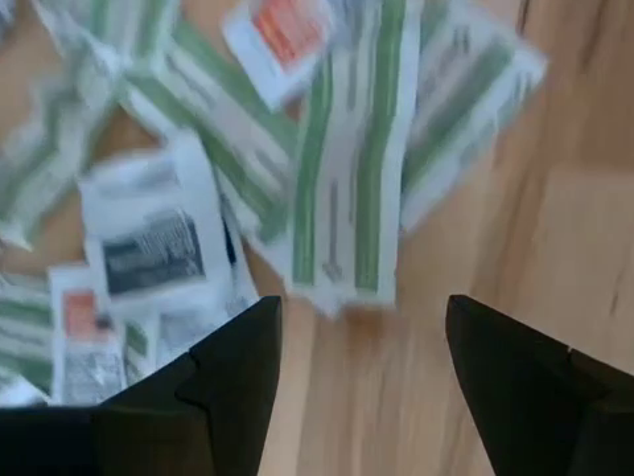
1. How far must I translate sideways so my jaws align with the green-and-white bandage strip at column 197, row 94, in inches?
left by 2.1 in
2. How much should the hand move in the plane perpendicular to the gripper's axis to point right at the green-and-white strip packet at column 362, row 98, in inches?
left by 0.0 in, then up by 2.0 in
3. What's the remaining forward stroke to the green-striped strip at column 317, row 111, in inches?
roughly 1.5 in
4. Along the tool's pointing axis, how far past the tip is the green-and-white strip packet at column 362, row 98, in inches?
roughly 1.4 in
